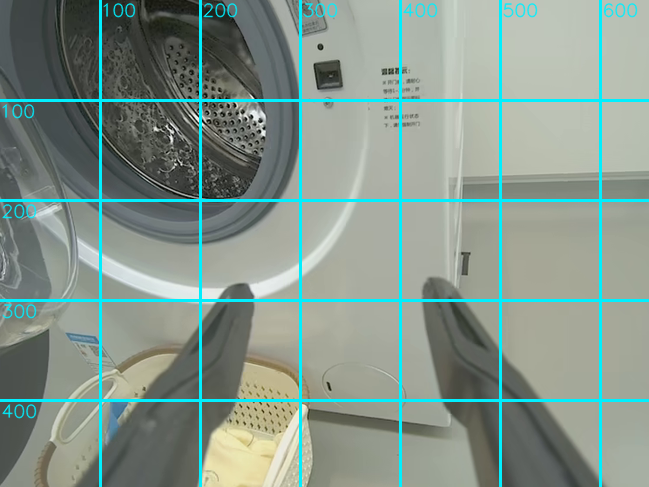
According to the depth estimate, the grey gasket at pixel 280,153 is 39cm from the camera.
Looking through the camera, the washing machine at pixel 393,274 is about 41cm away.
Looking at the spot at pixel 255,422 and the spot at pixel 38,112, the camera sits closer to the spot at pixel 38,112.
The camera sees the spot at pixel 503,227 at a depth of 92cm.
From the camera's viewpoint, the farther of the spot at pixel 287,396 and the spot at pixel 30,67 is the spot at pixel 287,396.
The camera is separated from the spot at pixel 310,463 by 51cm.
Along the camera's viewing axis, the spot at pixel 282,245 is 46cm out.
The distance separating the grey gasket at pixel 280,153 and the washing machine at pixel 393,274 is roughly 16cm.
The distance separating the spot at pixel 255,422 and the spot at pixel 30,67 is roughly 49cm.
